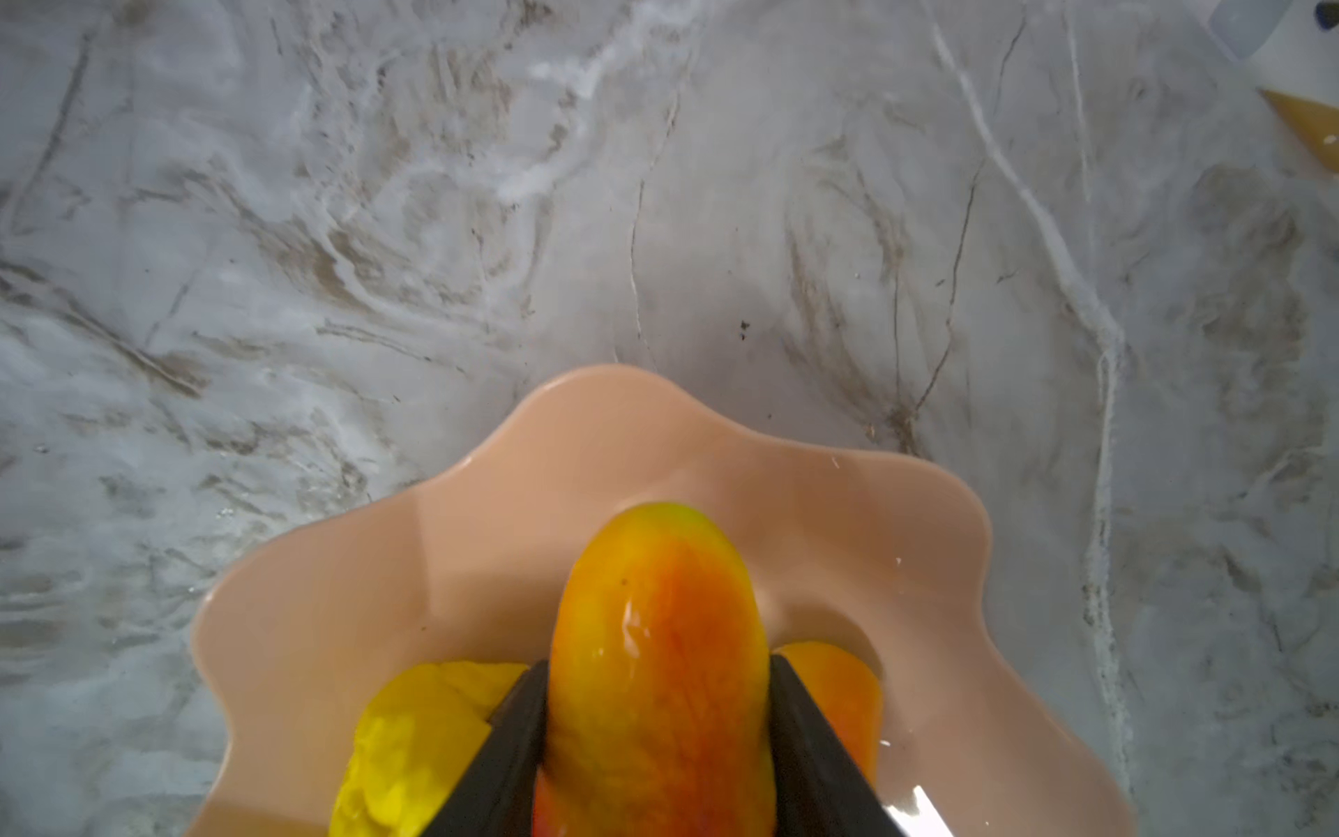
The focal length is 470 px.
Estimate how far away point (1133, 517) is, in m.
0.199
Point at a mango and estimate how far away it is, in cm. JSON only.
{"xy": [657, 754], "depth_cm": 7.0}
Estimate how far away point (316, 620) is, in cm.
12.1
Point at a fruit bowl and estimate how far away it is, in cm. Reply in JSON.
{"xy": [425, 577], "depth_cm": 13.8}
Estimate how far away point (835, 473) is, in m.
0.129
